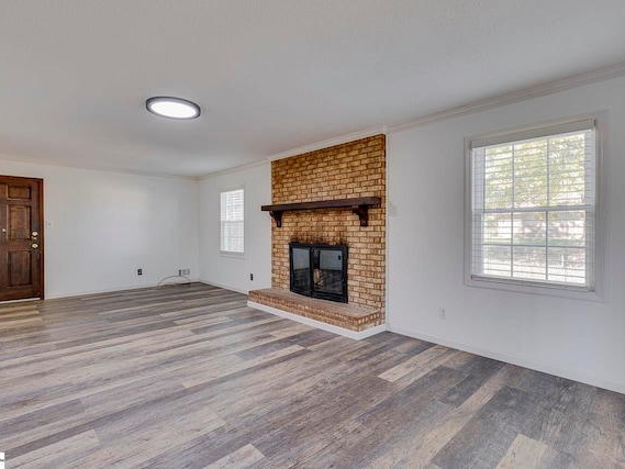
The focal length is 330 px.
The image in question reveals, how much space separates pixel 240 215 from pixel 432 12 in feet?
16.7

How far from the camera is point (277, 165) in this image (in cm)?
546

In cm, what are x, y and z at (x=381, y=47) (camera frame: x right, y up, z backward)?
(46, 125, -224)

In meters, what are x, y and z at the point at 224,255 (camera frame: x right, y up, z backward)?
(-1.81, -0.43, -6.82)

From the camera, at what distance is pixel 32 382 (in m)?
2.60

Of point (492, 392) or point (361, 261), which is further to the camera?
point (361, 261)

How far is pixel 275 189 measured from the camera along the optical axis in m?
5.51

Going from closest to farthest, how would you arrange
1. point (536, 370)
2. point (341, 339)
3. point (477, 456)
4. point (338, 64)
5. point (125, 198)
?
point (477, 456), point (338, 64), point (536, 370), point (341, 339), point (125, 198)

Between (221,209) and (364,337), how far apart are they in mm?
4352

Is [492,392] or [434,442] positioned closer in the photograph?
[434,442]

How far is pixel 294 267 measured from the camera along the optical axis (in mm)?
5155

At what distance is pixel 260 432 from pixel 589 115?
11.0 feet

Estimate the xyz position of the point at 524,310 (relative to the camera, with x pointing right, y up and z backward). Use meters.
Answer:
(1.89, -0.68, -3.03)

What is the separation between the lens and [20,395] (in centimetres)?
240

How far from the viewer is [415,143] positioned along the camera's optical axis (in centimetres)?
376

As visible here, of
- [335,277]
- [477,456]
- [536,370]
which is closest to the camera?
[477,456]

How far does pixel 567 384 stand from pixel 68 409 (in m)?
3.71

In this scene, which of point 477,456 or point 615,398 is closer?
point 477,456

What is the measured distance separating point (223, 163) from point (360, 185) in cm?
285

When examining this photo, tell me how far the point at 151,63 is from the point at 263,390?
101 inches

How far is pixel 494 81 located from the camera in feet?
9.12

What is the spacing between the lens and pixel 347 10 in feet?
6.09

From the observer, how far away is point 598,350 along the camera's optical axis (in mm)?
2665
